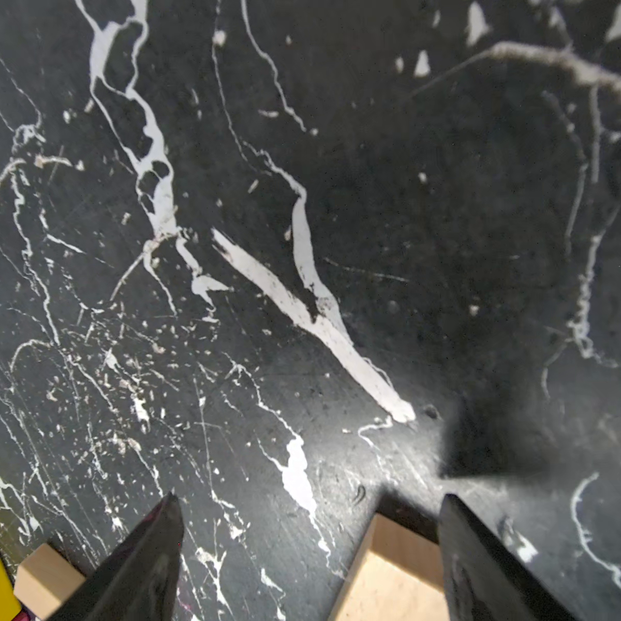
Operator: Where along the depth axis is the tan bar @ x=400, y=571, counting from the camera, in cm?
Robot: 10.2cm
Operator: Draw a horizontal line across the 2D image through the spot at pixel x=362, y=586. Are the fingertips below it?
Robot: No
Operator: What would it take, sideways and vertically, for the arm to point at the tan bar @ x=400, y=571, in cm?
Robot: Right 2.5cm, down 2.0cm
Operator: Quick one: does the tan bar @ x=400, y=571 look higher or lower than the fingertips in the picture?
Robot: Lower
